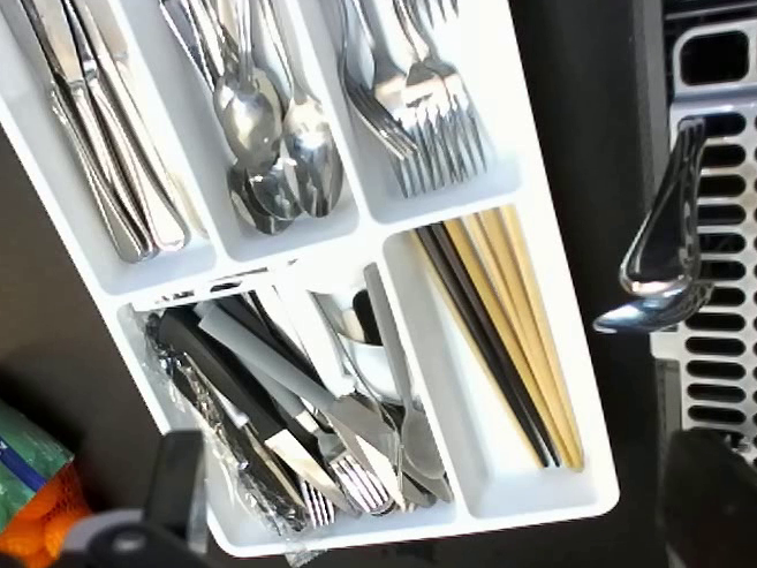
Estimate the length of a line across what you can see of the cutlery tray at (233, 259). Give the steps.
Real size ~ 28.7 cm
Opposite edges: (85, 282), (545, 176)
Size in pixels = sqrt((545 - 85)**2 + (282 - 176)**2) = 472 px
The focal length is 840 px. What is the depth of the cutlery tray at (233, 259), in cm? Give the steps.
Distance from the camera = focal length * real size / size in pixels = 840 * 28.7 / 472 = 51.1 cm
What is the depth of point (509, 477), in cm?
58.4
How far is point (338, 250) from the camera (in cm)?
51.4
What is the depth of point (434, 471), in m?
0.562
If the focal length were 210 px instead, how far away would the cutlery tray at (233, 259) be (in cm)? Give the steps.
Distance from the camera = focal length * real size / size in pixels = 210 * 28.7 / 472 = 12.8 cm
